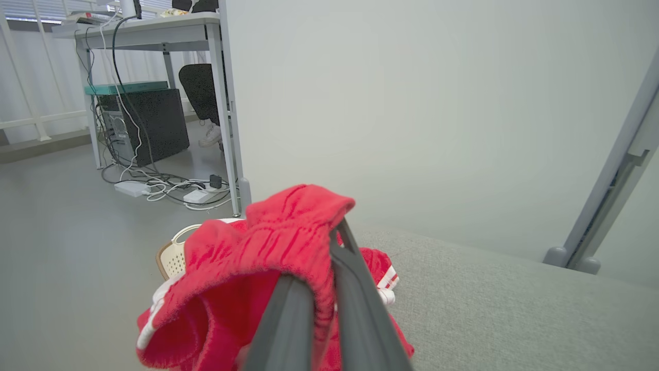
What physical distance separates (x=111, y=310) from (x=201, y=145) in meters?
1.57

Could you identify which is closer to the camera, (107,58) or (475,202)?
(475,202)

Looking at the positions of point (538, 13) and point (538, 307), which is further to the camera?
point (538, 13)

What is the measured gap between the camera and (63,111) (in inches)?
73.43

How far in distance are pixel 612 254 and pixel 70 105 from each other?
314.9cm

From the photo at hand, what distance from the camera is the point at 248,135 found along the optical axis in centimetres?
84.3

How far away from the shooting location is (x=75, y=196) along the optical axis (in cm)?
128.4

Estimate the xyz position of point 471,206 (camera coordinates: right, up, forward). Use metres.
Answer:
(0.372, -0.026, 0.661)

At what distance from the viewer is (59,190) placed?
1323mm

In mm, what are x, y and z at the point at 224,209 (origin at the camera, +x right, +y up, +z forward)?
(-515, -67, 1242)

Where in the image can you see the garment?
(267,257)

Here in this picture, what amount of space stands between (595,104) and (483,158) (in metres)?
0.23

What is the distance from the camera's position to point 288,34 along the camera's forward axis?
2.176 ft

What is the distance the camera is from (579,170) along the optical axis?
538 mm

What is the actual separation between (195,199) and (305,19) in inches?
40.45

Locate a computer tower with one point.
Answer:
(144,123)

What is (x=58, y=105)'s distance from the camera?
72.12 inches

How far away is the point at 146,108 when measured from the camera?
152.4 centimetres

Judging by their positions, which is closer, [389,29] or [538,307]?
[538,307]
